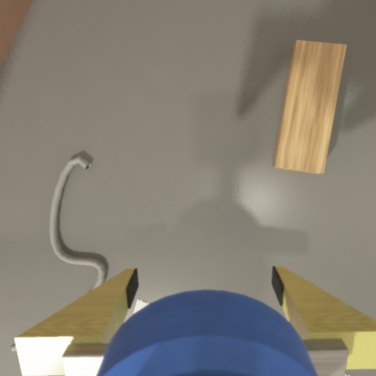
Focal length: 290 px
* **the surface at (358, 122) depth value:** 21.4 cm
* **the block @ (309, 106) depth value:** 20.1 cm
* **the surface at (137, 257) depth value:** 25.3 cm
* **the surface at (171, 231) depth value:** 24.7 cm
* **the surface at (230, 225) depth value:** 23.7 cm
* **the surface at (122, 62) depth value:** 24.8 cm
